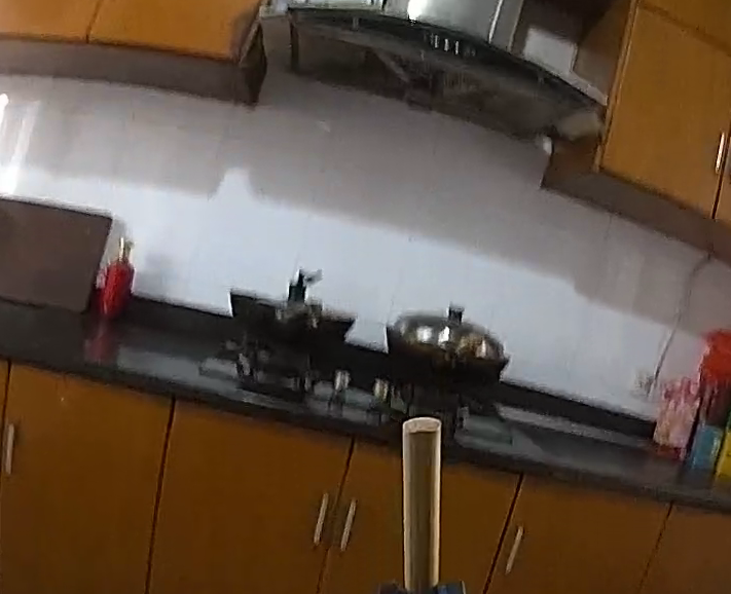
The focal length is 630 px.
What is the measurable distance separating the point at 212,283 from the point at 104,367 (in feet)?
2.008

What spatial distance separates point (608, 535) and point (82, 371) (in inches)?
48.90

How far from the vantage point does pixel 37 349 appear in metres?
1.226

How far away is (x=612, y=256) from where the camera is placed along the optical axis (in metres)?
1.928

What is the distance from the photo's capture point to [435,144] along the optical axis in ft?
6.140

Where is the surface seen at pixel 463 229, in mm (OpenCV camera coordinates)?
(286, -206, 1881)

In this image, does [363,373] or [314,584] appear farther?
[363,373]

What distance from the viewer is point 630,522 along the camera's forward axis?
4.433 ft

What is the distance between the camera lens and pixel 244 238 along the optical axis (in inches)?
71.51

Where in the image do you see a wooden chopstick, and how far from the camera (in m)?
(422,557), 0.108 m

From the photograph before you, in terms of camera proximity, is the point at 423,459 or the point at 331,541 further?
the point at 331,541

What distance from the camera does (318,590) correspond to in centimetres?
128.0

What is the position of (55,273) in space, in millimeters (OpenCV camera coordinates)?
(-893, -106, 1689)

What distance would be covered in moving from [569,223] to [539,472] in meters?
0.893

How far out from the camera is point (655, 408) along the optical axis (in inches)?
76.66

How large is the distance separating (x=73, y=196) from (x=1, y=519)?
0.968m

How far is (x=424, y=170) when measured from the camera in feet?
6.128

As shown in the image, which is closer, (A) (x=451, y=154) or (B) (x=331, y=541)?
(B) (x=331, y=541)
